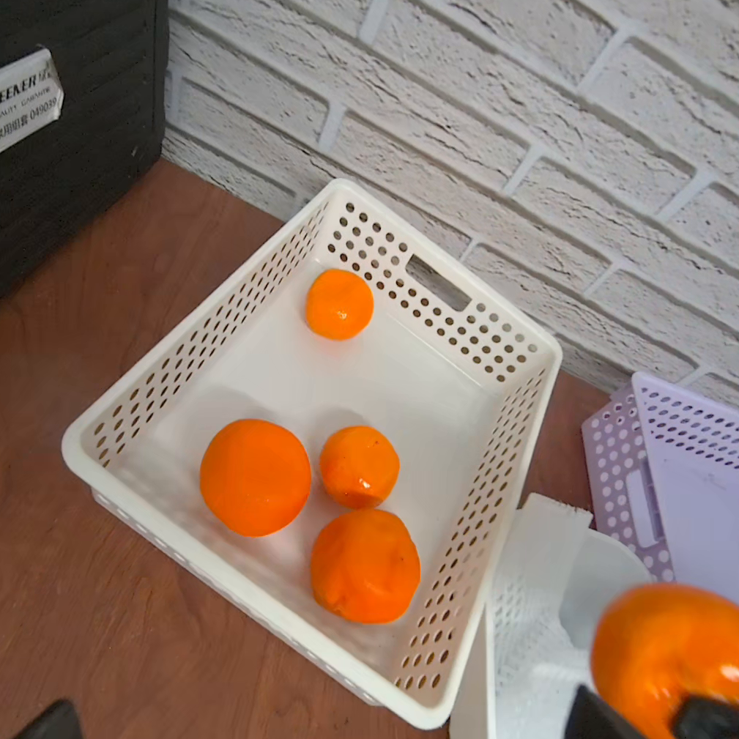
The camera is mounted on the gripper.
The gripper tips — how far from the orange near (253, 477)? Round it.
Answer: Approx. 9 inches
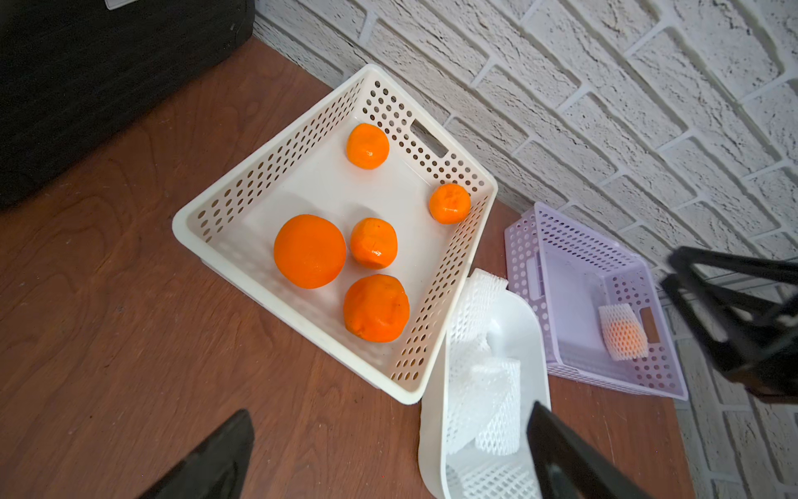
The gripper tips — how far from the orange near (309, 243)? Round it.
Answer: Approx. 9 inches
